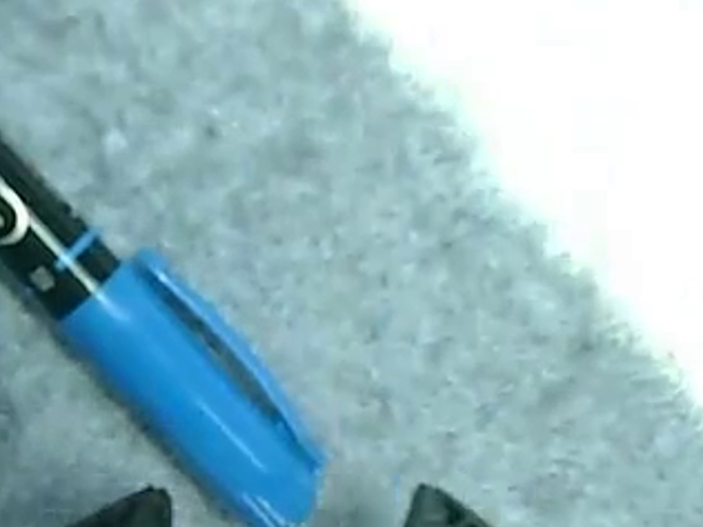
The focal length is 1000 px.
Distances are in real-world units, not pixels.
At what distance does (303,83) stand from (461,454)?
0.182 ft

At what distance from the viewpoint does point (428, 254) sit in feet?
0.440

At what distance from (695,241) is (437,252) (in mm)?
34

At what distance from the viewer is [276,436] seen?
0.422 feet

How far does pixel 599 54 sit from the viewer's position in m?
0.132

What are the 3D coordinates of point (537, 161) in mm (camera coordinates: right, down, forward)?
(24, -13, 134)

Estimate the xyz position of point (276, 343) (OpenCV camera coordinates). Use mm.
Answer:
(-10, 11, 133)

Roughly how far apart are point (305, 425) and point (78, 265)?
3.9 centimetres

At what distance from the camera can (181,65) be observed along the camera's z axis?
0.406 feet

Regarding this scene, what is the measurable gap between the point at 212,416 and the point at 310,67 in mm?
45

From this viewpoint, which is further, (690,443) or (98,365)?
(690,443)

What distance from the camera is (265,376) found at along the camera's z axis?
13.0 cm

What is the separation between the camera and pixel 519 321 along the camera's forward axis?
0.453 ft

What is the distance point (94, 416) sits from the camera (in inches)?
5.18

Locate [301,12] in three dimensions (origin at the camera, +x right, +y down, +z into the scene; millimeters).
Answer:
(-6, -31, 125)

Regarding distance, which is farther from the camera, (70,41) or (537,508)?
(537,508)

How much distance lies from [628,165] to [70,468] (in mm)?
84

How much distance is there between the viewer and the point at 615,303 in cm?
14.0

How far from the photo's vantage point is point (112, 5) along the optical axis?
121 millimetres

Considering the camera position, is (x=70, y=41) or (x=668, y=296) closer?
(x=70, y=41)
